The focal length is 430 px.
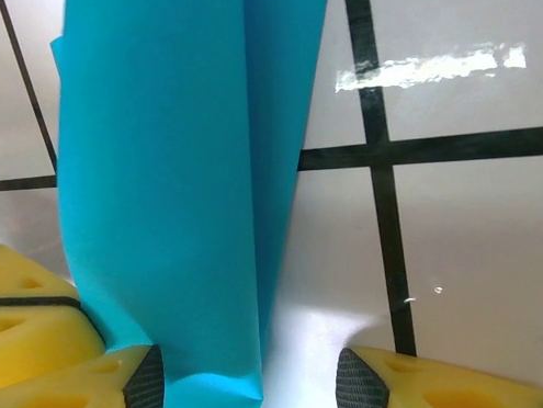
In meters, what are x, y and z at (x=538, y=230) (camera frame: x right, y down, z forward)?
(0.038, 0.004, 0.064)

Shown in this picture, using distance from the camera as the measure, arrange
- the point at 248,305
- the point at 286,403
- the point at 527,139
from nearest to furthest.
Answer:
the point at 527,139
the point at 248,305
the point at 286,403

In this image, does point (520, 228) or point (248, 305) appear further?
point (248, 305)

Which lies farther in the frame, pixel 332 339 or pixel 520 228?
pixel 332 339

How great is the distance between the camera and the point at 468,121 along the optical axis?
0.209 ft

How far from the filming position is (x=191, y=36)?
0.211 ft

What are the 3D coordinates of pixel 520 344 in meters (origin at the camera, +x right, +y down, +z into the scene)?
(0.040, 0.022, 0.071)

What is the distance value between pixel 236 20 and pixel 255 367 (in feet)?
0.230

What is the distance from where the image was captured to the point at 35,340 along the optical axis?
8.1 centimetres

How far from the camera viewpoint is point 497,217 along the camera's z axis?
0.066 meters

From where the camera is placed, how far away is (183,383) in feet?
0.313

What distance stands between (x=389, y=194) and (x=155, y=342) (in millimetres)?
56

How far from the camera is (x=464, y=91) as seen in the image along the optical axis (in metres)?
0.063

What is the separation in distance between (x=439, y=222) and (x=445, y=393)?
2.8cm

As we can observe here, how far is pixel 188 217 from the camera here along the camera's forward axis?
0.074m

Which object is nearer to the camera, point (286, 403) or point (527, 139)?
point (527, 139)

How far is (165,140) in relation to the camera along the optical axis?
7.0 cm

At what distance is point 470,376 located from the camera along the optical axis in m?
0.074

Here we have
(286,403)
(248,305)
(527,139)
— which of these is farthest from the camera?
(286,403)

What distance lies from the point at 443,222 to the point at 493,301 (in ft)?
0.049

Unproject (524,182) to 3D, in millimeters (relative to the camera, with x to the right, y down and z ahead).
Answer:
(35, -3, 63)

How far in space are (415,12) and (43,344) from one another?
88mm

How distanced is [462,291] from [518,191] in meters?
0.019
